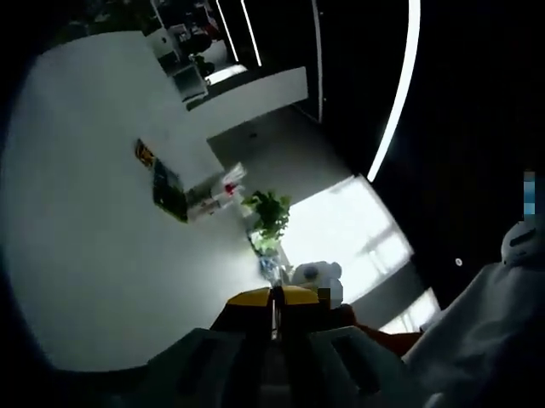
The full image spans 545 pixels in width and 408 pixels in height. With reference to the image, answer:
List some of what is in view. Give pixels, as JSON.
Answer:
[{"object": "broad white table", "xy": [94, 246]}]

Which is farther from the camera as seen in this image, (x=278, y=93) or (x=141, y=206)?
(x=278, y=93)

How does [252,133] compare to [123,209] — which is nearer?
[123,209]

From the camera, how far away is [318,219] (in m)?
2.76

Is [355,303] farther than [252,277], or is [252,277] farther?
[355,303]

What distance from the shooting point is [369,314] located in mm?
1998

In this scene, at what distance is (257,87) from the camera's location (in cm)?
248.9

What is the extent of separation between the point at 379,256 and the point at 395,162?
1.52 metres

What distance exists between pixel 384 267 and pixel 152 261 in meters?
2.90

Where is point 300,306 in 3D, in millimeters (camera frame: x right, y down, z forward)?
(12, 52, 81)

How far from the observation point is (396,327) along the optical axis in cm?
179.2

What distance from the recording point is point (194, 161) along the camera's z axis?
0.69 metres

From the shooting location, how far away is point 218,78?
166.99 inches

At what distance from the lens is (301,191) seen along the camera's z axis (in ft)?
9.81

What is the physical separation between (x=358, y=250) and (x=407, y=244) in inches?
36.49

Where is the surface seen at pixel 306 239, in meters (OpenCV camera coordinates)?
(0.452, 0.527, 2.651)

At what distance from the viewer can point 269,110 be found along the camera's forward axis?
297.1 centimetres

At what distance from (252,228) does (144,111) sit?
3.201 ft
